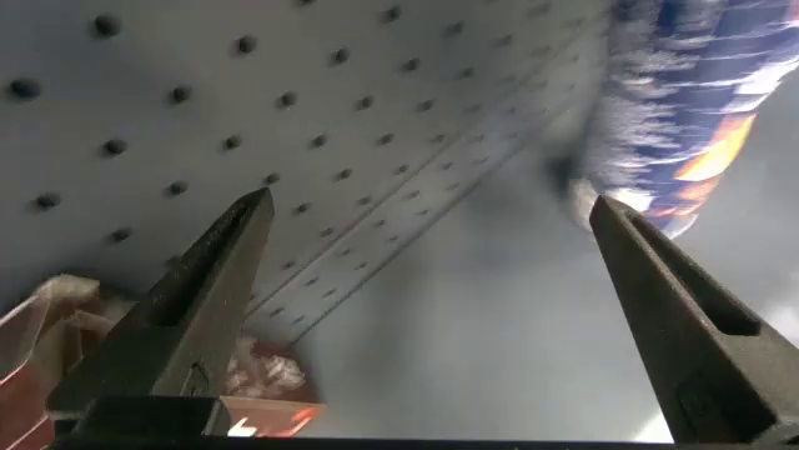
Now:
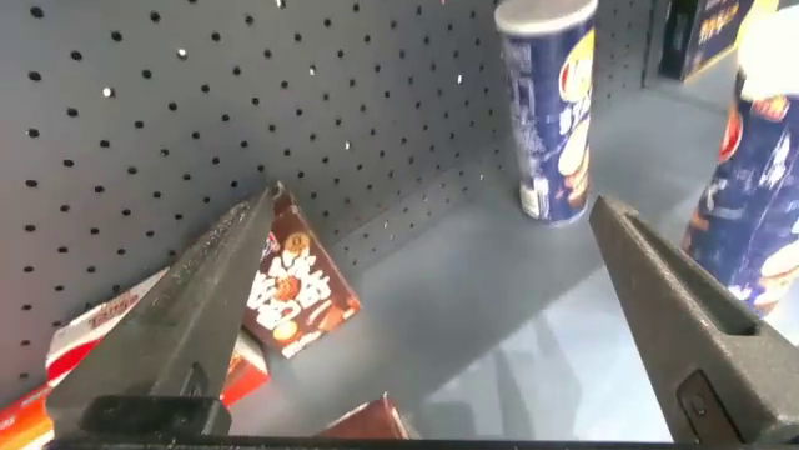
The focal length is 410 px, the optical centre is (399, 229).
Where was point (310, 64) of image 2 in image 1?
out of view
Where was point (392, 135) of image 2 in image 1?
[336, 95]
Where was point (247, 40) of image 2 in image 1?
out of view
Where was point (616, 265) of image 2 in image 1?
on the gripper
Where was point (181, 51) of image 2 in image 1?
out of view
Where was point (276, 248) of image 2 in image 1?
out of view
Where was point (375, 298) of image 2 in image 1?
[342, 386]
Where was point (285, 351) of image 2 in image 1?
out of view
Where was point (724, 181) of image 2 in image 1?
out of view
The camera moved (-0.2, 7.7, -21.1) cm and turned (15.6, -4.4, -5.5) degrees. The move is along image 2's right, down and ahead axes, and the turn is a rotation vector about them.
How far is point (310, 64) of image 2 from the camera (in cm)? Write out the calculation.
In image 1: out of view, so can't triangulate
Depth ≈ 30.2 cm
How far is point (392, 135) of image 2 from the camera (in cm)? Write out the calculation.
In image 1: (336, 95)
Lens distortion: small
Without the rotation = (336, 95) rotated by (-15.6, 4.4, 5.5) degrees = (378, 208)
Shift in y = 208 - 135 = 73 px
Pixels from centre = 208 - 229 = -21 px
Depth = (focal length * move down - pixels from centre * move ahead) / shift = (410 * 7.7 - (-21) * (-21.1)) / 73 = (3157 - 443.1) / 73 = 2713.9 / 73 = 37.2 cm
